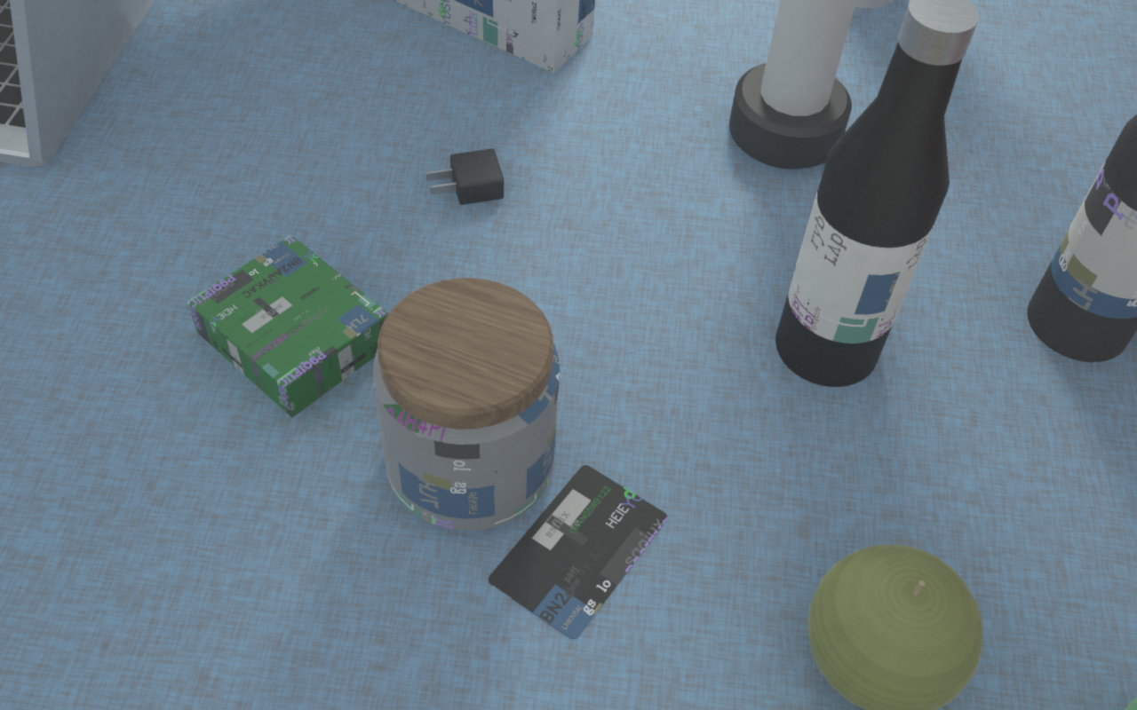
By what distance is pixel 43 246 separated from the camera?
709mm

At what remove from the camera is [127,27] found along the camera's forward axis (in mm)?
819

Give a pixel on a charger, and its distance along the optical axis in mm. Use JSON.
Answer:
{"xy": [471, 177], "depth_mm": 735}

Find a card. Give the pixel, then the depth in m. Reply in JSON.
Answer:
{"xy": [577, 551], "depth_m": 0.597}

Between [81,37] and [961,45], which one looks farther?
[81,37]

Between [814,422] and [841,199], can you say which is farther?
[814,422]

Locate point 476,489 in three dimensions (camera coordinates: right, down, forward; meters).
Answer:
(-0.044, 0.064, 0.566)

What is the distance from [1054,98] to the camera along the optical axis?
32.92 inches

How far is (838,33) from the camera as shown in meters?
0.71

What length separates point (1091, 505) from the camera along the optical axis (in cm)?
62.9

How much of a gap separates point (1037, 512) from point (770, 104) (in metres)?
0.30

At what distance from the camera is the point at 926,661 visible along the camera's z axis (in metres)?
0.50

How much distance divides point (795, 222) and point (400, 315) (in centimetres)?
30.4

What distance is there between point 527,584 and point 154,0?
21.13 inches

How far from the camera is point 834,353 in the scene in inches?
25.46

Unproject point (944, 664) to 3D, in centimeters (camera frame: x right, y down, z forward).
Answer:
(16.1, 13.2, 50.6)

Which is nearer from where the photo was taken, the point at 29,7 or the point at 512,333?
the point at 512,333

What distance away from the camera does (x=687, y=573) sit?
59.3 centimetres

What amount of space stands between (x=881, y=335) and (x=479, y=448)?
241 mm
